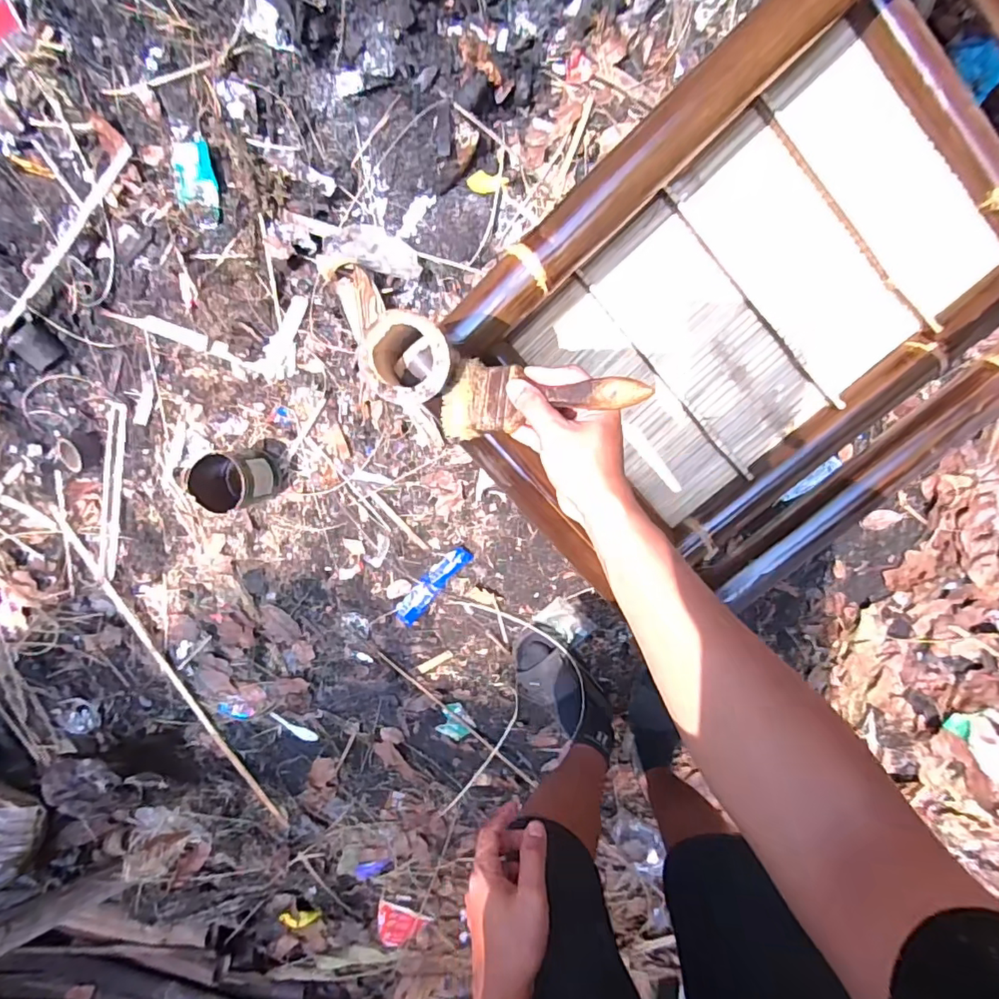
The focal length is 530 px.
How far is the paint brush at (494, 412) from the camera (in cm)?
45.2
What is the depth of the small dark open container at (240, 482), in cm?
93.0
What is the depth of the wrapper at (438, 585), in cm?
100.3
